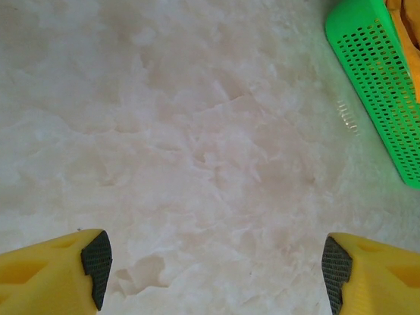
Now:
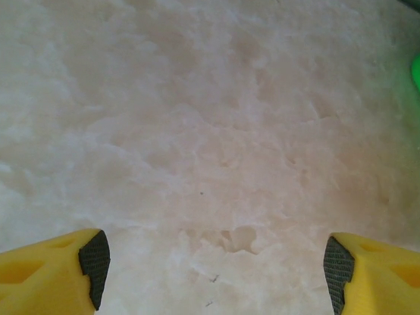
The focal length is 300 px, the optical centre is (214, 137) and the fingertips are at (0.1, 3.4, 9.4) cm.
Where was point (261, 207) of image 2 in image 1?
[166, 226]
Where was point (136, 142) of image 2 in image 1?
out of view
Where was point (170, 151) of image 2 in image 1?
[21, 183]
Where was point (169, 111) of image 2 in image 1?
[11, 124]
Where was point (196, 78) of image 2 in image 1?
[51, 70]
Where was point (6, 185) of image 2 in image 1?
out of view
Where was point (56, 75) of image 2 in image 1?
out of view
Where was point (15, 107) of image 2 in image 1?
out of view
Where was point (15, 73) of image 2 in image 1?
out of view
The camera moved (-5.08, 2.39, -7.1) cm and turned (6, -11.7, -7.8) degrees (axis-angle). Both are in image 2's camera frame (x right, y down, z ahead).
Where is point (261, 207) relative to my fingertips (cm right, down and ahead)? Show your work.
In image 1: (166, 226)
Lens distortion: small
Corrected for the turn = (166, 226) rotated by (-6, 11.7, 7.8) degrees = (213, 256)
Parallax in y = 256 - 207 = 49 px
Pixels from centre = 256 - 137 = 119 px
Depth = (focal length × move down - pixels from centre × move ahead) / parallax = (300 × 2.39 - 119 × (-7.1)) / 49 = (717 - (-844.9)) / 49 = 1561.9 / 49 = 31.9 cm
Right of the camera = (x - centre x) × depth / focal length = (261 - 214) × 31.9 / 300 = 5.0 cm
Down from the camera = (y - centre y) × depth / focal length = (207 - 137) × 31.9 / 300 = 7.4 cm
Offset = (right, down, depth) - fingertips = (5.0, 7.4, 31.9) - (0.1, 3.4, 9.4) = (4.9, 4.0, 22.5) cm
Is that point where the fingertips would close? no
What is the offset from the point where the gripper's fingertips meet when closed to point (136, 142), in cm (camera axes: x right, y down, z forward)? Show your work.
In image 1: out of view, so can't triangulate
Estimated depth ≈ 28.2 cm
Right of the camera = (x - centre x) × depth / focal length = (136 - 214) × 28.2 / 300 = -7.3 cm
Down from the camera = (y - centre y) × depth / focal length = (142 - 137) × 28.2 / 300 = 0.5 cm
Offset = (right, down, depth) - fingertips = (-7.3, 0.5, 28.2) - (0.1, 3.4, 9.4) = (-7.4, -2.9, 18.8) cm
Is that point where the fingertips would close? no
